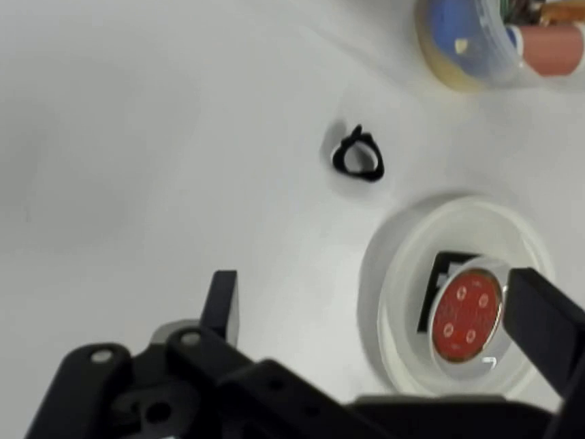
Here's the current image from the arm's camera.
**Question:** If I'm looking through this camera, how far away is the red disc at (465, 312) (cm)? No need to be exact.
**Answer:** Maybe 32 cm.

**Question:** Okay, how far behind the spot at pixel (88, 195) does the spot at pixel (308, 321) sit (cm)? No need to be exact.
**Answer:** The spot at pixel (308, 321) is farther by 5 cm.

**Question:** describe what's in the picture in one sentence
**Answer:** A black gripper is over a white surface with a small black ring-shaped object, a round white dish holding a red disc and a black item, and part of a clear container with colourful things at the top right.

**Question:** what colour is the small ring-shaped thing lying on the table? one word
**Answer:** Black

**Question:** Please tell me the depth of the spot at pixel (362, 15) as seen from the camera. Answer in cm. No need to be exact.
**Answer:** Depth: 31 cm.

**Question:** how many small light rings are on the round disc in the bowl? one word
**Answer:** Four

